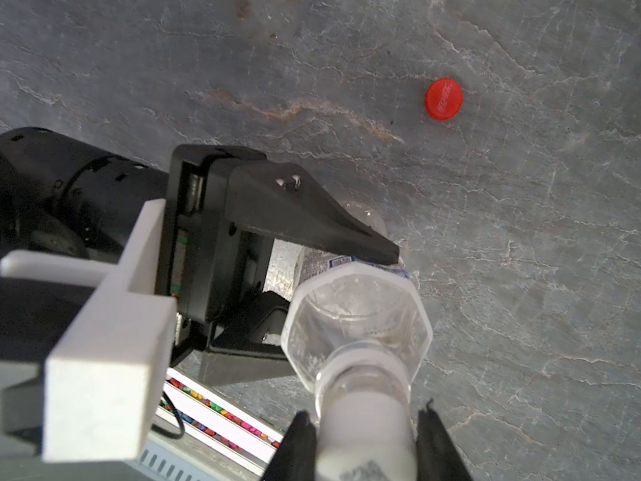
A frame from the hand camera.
Which one's nearer, the small round white plastic cap at column 364, row 448 or the surface at column 623, row 128? Answer: the small round white plastic cap at column 364, row 448
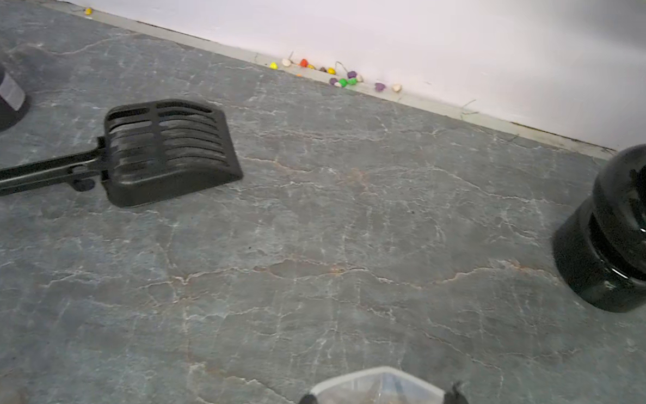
Which one's nearer, the surface at column 335, row 387 or the surface at column 358, row 75? Answer: the surface at column 335, row 387
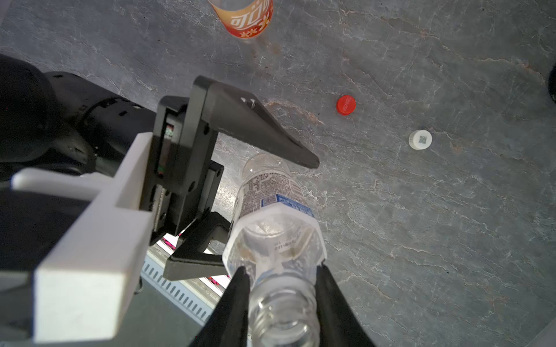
Which one's nearer, the surface at column 66, row 334 or the surface at column 508, row 241? Answer: the surface at column 66, row 334
